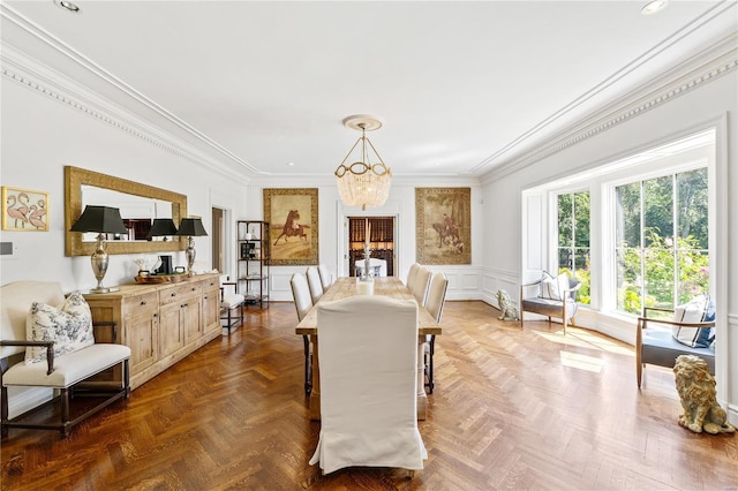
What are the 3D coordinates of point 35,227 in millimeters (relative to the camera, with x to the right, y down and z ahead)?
(-2652, -142, 2580)

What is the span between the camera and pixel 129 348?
2.79 m

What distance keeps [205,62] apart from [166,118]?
1424 mm

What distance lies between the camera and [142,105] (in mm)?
3234

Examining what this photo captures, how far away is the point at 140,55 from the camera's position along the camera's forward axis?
2.41 m

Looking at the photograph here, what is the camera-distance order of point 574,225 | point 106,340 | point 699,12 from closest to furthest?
point 699,12 < point 106,340 < point 574,225

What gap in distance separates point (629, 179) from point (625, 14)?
9.33 ft

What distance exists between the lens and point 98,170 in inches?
126

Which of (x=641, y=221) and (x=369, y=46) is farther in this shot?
(x=641, y=221)

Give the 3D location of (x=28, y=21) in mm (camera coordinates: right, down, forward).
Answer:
(-2145, -1412, 2045)

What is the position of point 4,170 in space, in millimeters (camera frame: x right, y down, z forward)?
(-2677, -554, 2383)

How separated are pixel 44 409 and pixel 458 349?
12.7ft

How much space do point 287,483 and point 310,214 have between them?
5594 mm

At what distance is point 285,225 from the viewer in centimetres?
695

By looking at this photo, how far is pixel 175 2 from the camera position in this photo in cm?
188

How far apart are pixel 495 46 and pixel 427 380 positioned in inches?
110

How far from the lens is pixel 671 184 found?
3.68m

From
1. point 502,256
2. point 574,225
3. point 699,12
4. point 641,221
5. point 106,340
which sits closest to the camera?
point 699,12

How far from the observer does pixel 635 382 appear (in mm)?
2994

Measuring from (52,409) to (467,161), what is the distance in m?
5.99

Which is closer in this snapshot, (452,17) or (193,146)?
(452,17)

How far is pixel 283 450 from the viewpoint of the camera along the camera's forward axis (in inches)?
81.7
